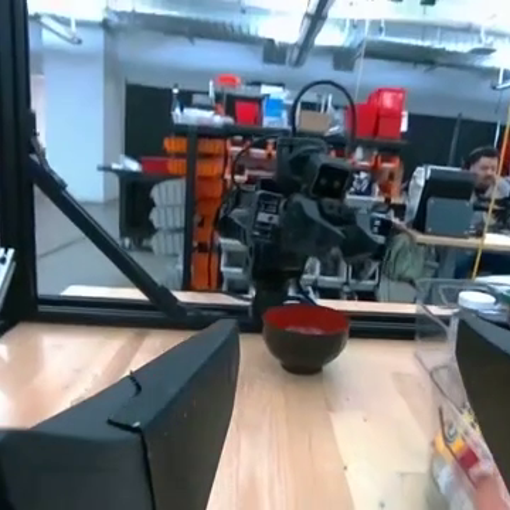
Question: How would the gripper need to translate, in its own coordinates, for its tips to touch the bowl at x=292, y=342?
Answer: Left by 2.4 cm, then down by 23.2 cm, then forward by 38.2 cm.

